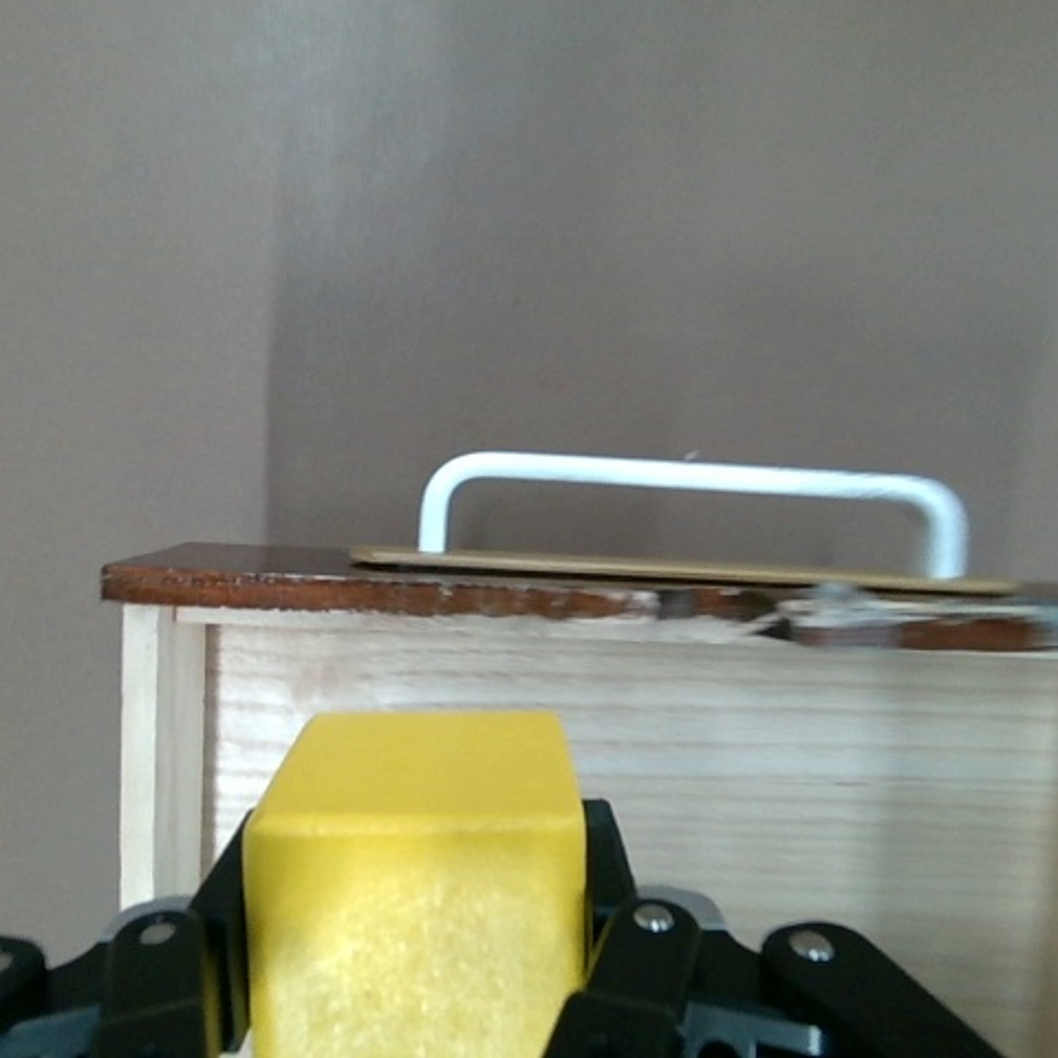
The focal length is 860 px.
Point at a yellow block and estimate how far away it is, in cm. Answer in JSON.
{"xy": [417, 838], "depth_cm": 11.9}
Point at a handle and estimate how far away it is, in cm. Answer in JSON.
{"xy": [946, 523], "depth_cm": 25.2}
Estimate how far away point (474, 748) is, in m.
0.143
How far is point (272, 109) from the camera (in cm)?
34.6
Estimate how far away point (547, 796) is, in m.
0.127
